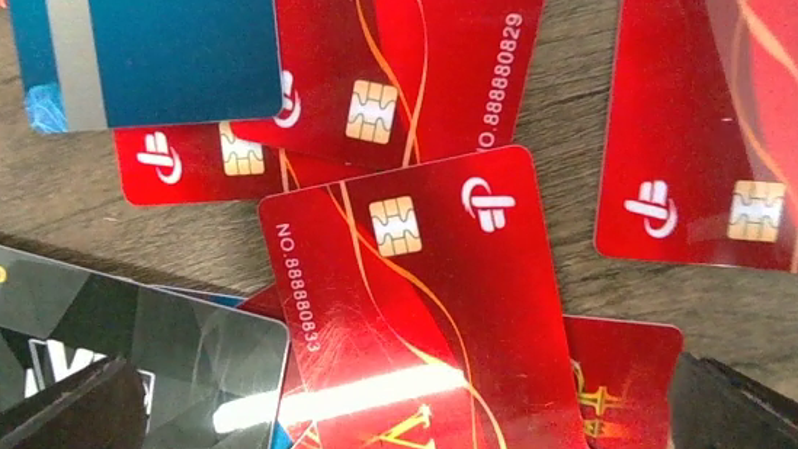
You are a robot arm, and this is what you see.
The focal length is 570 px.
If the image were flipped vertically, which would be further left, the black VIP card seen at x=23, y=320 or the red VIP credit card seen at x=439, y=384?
the black VIP card
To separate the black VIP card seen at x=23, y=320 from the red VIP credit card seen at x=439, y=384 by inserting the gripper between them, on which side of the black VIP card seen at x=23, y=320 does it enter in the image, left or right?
right
